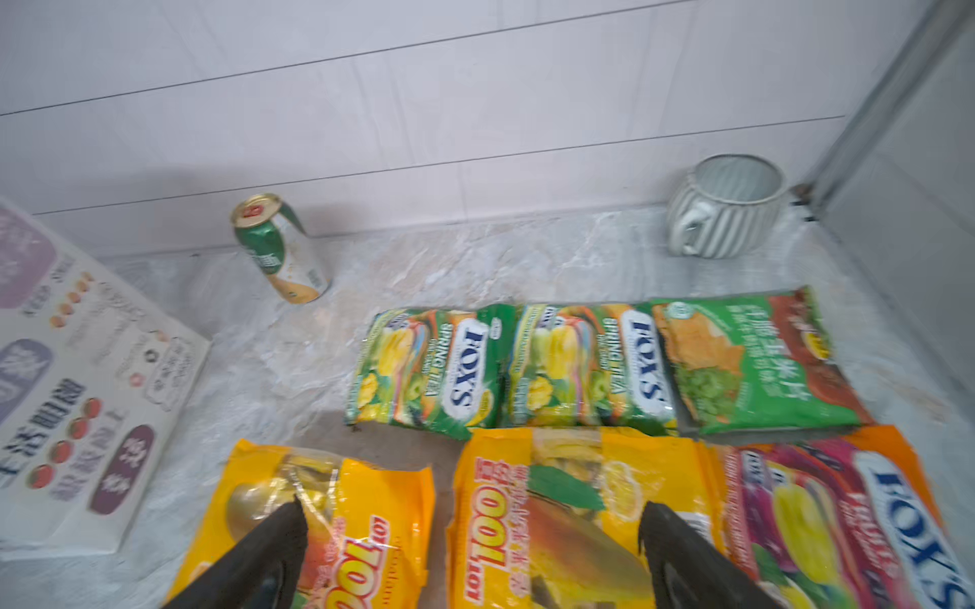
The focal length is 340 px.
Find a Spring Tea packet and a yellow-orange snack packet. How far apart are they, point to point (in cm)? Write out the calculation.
Spring Tea packet: at (431, 364), depth ≈ 32.4 cm
Yellow-orange snack packet: at (367, 506), depth ≈ 23.6 cm
Offset in the image plane ≈ 8.9 cm
Depth offset = 32.4 − 23.6 = 8.8 cm
Total distance = √(offset in the image plane² + depth offset²) = √(8.9² + 8.8²) = 12.5 cm
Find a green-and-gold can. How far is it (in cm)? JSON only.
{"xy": [269, 231], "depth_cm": 35.8}
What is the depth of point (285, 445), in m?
0.338
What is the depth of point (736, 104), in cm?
38.7
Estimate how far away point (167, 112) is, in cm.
41.3
